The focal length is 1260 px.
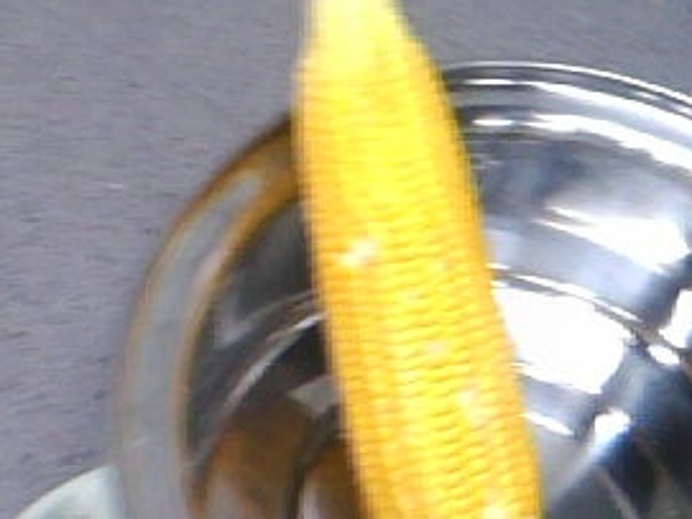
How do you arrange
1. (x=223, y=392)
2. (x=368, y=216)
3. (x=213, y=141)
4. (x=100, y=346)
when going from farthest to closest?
(x=213, y=141)
(x=100, y=346)
(x=223, y=392)
(x=368, y=216)

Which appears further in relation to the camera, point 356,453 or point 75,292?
point 75,292

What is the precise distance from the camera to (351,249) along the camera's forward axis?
1.121ft

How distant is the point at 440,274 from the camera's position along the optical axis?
0.340 meters

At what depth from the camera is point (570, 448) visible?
17.14 inches

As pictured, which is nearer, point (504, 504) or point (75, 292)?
point (504, 504)

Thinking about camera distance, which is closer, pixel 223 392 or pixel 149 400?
pixel 149 400

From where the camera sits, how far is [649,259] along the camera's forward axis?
1.346 ft

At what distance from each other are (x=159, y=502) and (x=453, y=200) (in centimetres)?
11.4

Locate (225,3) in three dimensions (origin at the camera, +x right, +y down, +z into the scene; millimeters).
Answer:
(-55, -118, 586)

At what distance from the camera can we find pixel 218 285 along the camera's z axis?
34.5 centimetres

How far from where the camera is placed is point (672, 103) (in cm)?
39.6

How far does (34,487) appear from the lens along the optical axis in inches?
16.67

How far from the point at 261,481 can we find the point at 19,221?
166mm

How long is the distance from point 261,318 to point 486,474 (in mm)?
83

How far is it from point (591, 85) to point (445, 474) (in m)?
0.134

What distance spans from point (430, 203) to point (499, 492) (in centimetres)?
8.1

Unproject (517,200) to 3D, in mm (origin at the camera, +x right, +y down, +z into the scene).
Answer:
(56, -19, 411)

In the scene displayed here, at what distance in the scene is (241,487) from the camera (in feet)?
1.239

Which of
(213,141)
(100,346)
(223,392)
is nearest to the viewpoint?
(223,392)

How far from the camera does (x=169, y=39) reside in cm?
56.6

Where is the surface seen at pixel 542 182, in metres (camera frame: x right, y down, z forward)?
(0.063, -0.024, 0.406)

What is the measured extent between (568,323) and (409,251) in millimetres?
112
